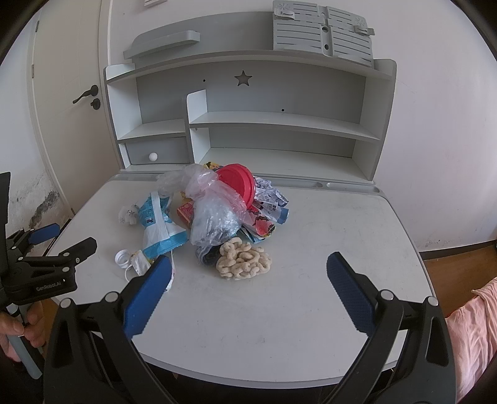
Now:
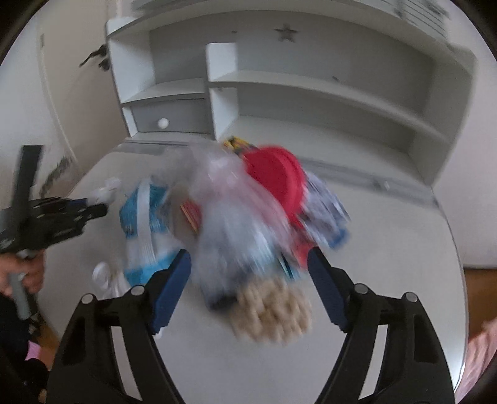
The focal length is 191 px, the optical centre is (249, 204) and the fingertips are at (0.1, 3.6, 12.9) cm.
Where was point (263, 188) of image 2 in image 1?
[229, 187]
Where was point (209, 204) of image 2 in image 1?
[198, 200]
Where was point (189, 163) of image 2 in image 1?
[184, 178]
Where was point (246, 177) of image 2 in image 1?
[218, 182]
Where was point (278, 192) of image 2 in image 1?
[239, 189]
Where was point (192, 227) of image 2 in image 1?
[186, 220]
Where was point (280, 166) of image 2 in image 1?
[238, 174]
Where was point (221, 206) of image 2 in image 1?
[206, 198]
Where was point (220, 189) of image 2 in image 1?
[205, 189]
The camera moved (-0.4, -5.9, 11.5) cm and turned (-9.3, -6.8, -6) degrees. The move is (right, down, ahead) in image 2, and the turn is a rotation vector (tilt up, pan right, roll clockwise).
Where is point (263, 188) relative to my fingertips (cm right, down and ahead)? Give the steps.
Match in image 1: (229, 187)
Lens distortion: small
With the camera's turn undone = (229, 187) rotated by (9.3, 6.8, 6) degrees = (255, 154)
Shift in y = 154 - 188 = -34 px
Pixels from centre = 154 - 204 = -50 px
Depth = (focal length · move down - pixels from centre · move ahead) / shift = (191 · (-5.9) - (-50) · 11.5) / (-34) = (-1126.9 - (-575)) / (-34) = -551.9 / (-34) = 16.2 cm
Right of the camera = (x - centre x) · depth / focal length = (263 - 249) · 16.2 / 191 = 1.2 cm
Down from the camera = (y - centre y) · depth / focal length = (188 - 204) · 16.2 / 191 = -1.4 cm
Offset = (right, down, depth) - fingertips = (1.2, -1.4, 16.2) - (0.1, 3.6, 12.9) = (1.1, -5.0, 3.3) cm
Would the fingertips close on that exact spot? no
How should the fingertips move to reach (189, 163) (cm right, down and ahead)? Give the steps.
Match in image 1: (184, 178)
Lens distortion: too large to triangulate
Depth by eye ≈ 18.1 cm
Right of the camera ≈ -6.0 cm
Down from the camera ≈ -4.0 cm
Offset = (right, down, depth) - fingertips = (-6.0, -4.0, 18.1) - (0.1, 3.6, 12.9) = (-6.1, -7.6, 5.2) cm
Would the fingertips close on that exact spot? no
